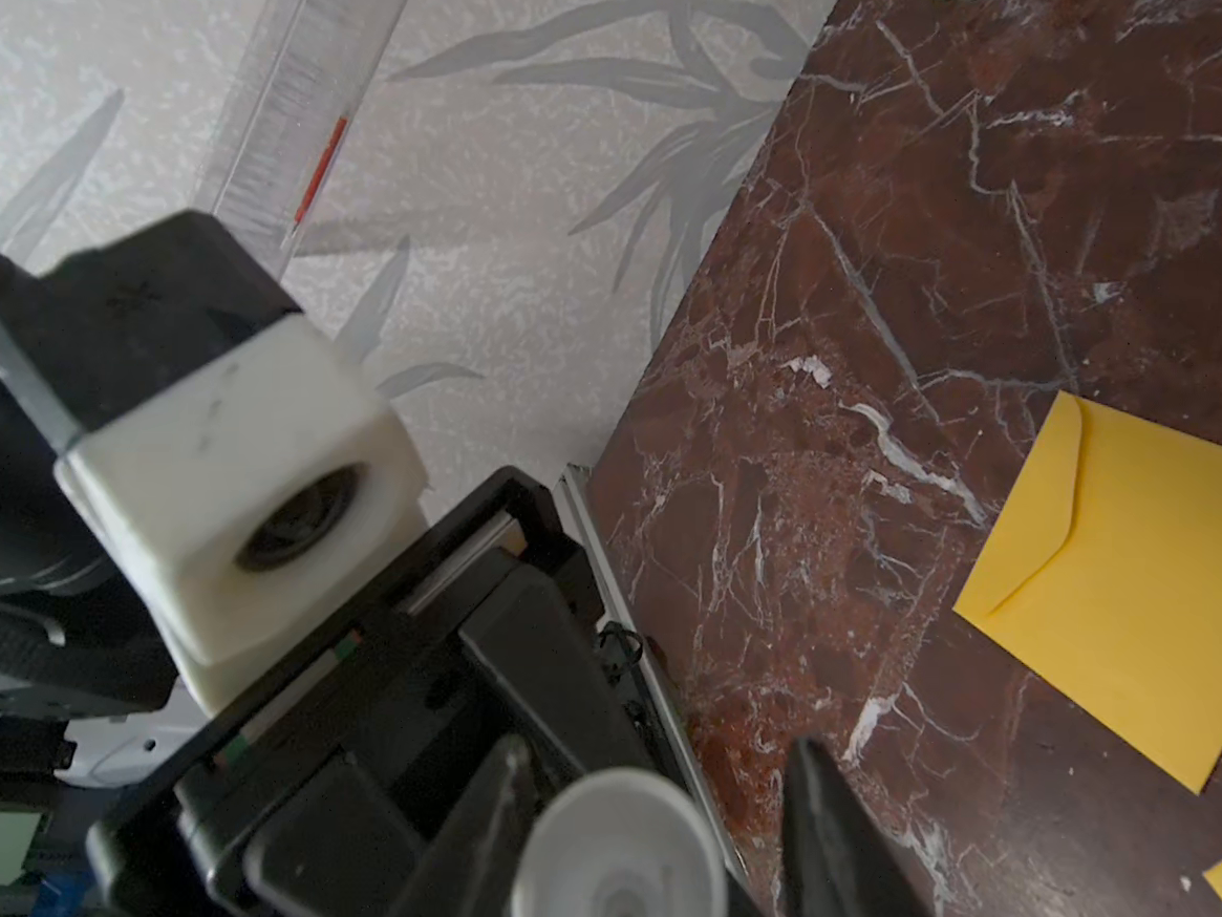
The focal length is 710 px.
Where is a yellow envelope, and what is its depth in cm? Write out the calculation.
Pixel: (1161, 541)
Edge pixels: (1075, 701), (1208, 443)
Apparent size = √((1208 − 1075)² + (701 − 443)²) = 290 px
Real size ≈ 10.9 cm
Depth = focal length × real size ÷ apparent size = 710 × 10.9 ÷ 290 = 26.7 cm
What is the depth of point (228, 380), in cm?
8.6
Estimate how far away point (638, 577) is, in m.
0.586
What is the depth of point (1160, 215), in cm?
32.2
